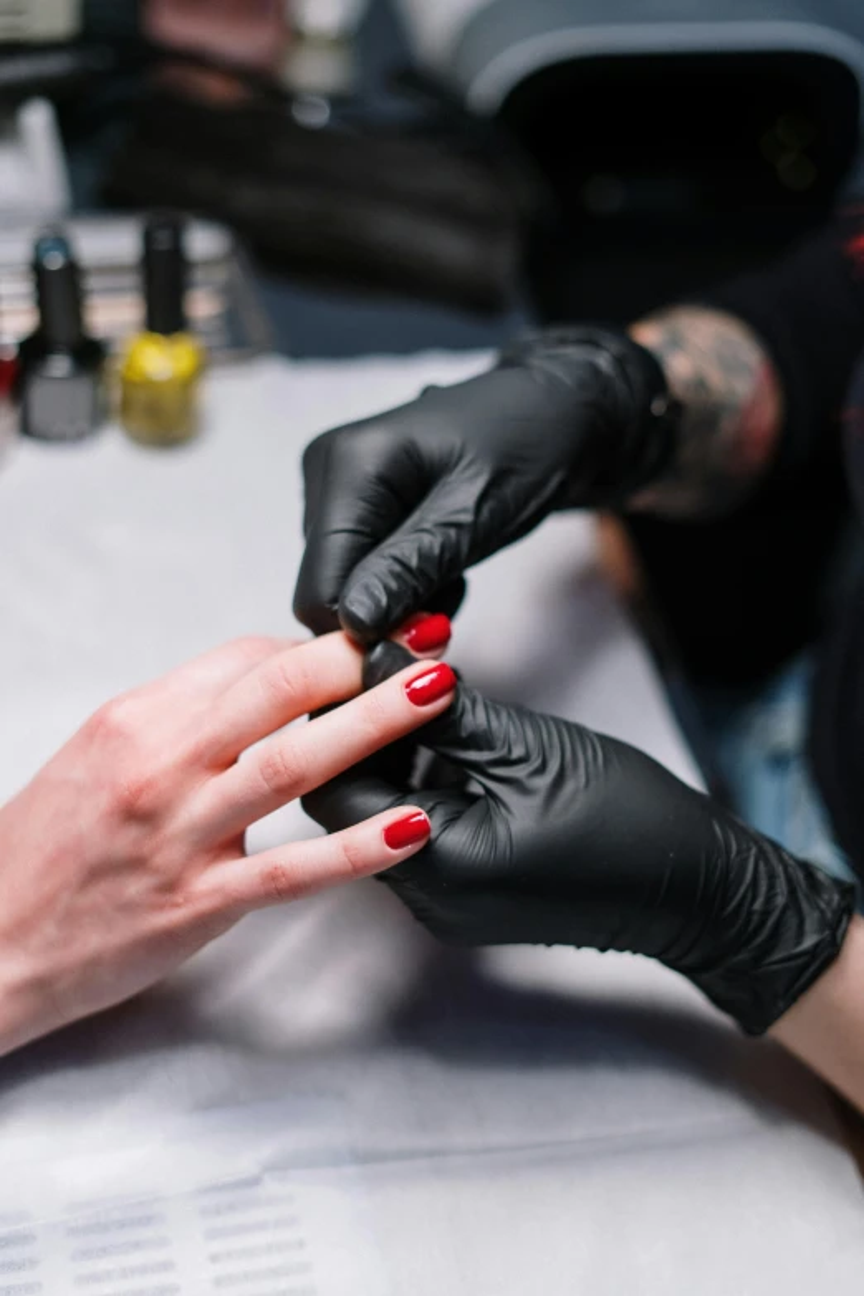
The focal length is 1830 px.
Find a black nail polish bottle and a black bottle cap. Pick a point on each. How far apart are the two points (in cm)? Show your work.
Black nail polish bottle: at (60, 353), depth ≈ 65.5 cm
Black bottle cap: at (164, 273), depth ≈ 65.7 cm
Difference in the image plane ≈ 4.7 cm
Depth difference = 65.7 - 65.5 = 0.2 cm
Distance = √(difference in the image plane² + depth difference²) = √(4.7² + 0.2²) = 4.7 cm
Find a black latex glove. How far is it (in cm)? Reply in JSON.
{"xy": [598, 858], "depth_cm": 51.7}
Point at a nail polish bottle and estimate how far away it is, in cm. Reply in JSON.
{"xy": [163, 346], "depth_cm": 66.5}
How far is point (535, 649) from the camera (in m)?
0.62
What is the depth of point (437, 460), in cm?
57.3
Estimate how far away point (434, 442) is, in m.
0.57
